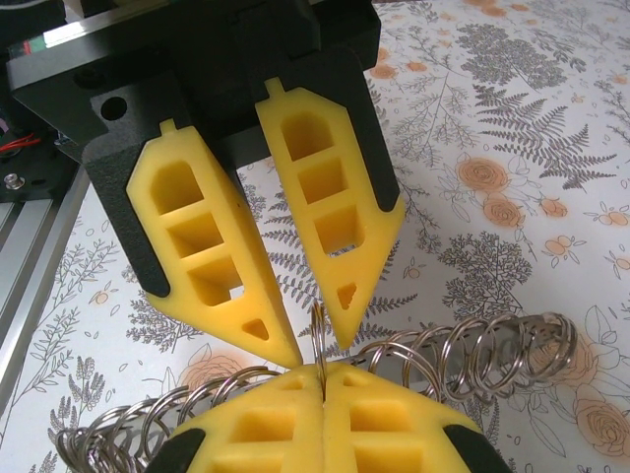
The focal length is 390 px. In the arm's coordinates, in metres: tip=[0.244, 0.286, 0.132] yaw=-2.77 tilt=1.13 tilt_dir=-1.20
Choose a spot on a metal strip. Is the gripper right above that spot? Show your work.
Metal strip: at (30, 307)
Where the gripper would land: (320, 467)
Gap right in the image ≈ -0.186 m
Gap up in the image ≈ 0.090 m
Image right, in the arm's axes = (cos(yaw), sin(yaw)) = (cos(-2.77), sin(-2.77)) = (-0.932, -0.363)
Image up, in the arm's axes = (-sin(yaw), cos(yaw)) = (0.363, -0.932)
Move = gap right × image right + gap up × image up = -0.186 × (-0.932, -0.363) + 0.090 × (0.363, -0.932) = (0.206, -0.016) m
New position = tip + move = (0.244, 0.286) + (0.206, -0.016) = (0.450, 0.270) m
Length of the move = √(0.206² + (-0.016)²) = 0.207 m
Lined up (within 0.02 m)? 0.207 ≥ 0.02, so no
